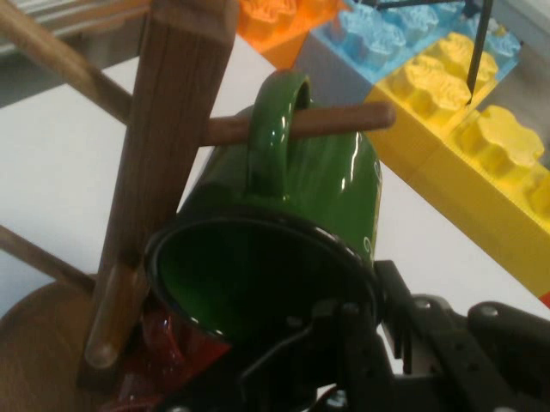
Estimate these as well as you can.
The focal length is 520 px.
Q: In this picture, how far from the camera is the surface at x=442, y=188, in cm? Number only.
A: 93.4
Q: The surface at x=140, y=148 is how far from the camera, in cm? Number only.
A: 17.2
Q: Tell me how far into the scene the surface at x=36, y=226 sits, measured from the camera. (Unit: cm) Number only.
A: 42.2
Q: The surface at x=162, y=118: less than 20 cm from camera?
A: yep
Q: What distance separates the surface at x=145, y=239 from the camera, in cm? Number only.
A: 20.7
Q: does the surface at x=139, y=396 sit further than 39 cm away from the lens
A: nope
